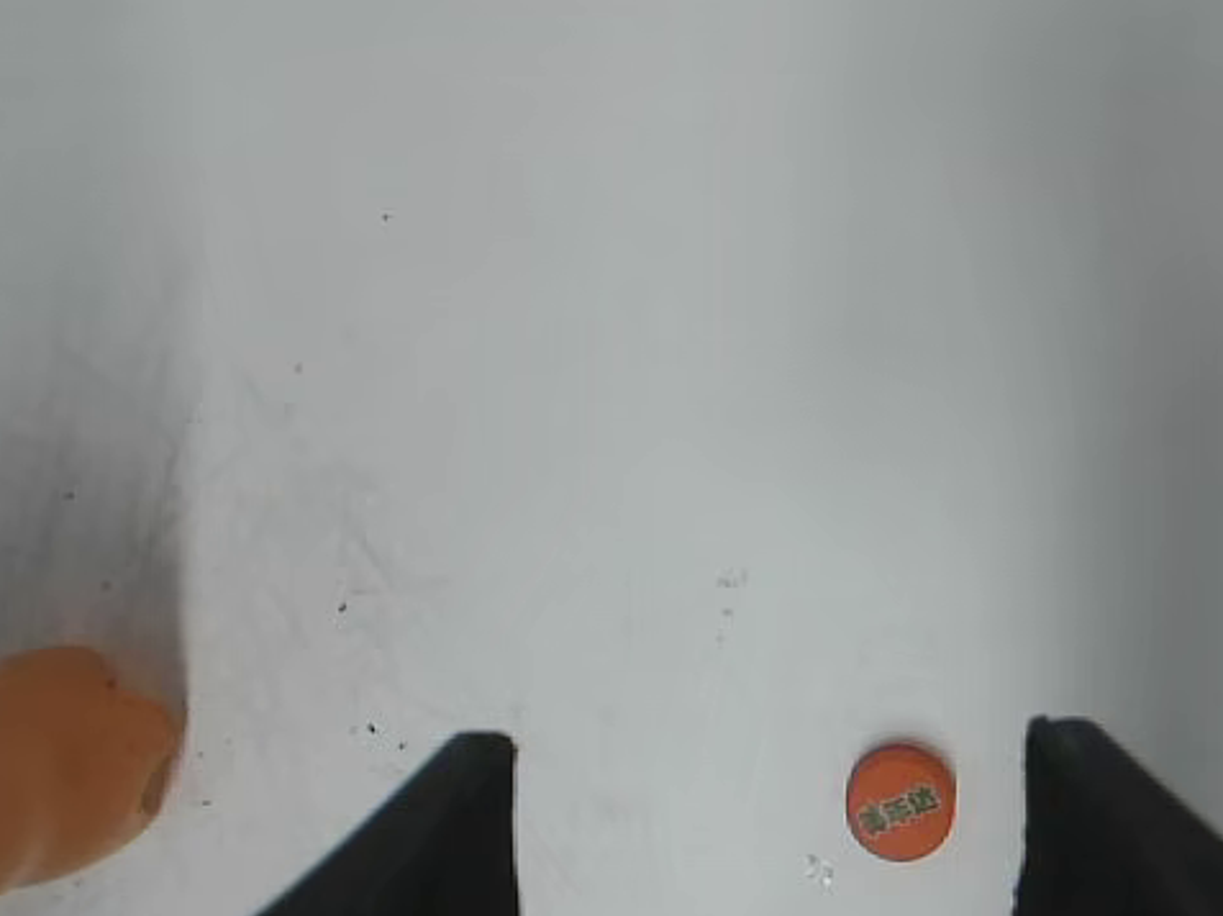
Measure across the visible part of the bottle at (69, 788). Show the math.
Physical size ≈ 6.1 cm
Endpoints: (69, 647), (69, 871)
Size in the image = 871 - 647 = 224 px
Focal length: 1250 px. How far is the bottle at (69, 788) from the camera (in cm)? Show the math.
Depth = focal length * physical size / size in the image = 1250 * 6.1 / 224 = 34.0 cm
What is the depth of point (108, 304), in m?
0.36
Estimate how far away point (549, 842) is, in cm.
36.0
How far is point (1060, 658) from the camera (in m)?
0.34
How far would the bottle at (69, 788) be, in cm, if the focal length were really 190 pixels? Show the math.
Depth = focal length * physical size / size in the image = 190 * 6.1 / 224 = 5.2 cm
